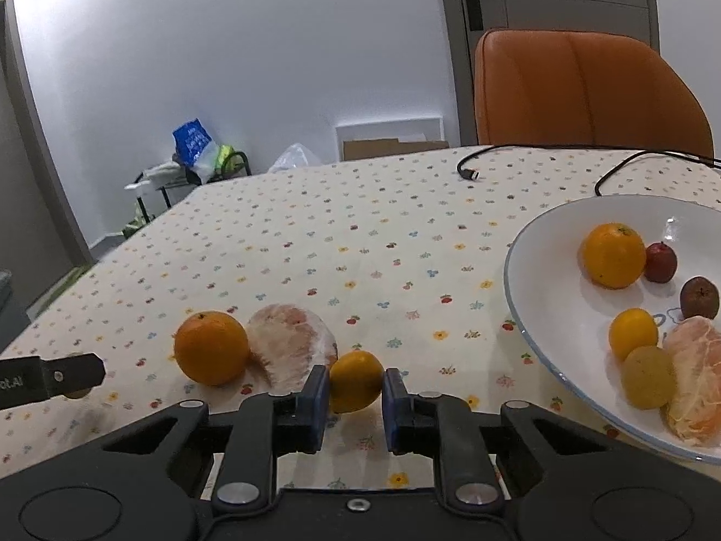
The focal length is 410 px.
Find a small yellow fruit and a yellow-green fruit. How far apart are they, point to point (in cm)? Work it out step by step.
Small yellow fruit: pixel (357, 375), depth ≈ 13.7 cm
Yellow-green fruit: pixel (648, 370), depth ≈ 13.2 cm
Gap in the image plane ≈ 11.8 cm
Depth gap = 13.7 − 13.2 = 0.5 cm
Straight-line distance = √(gap in the image plane² + depth gap²) = √(11.8² + 0.5²) = 11.8 cm
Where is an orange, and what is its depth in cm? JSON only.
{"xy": [211, 348], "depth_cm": 19.7}
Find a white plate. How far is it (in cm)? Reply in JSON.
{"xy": [563, 315], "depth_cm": 19.1}
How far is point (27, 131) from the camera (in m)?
1.825
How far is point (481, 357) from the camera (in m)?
0.193
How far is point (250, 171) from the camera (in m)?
1.902
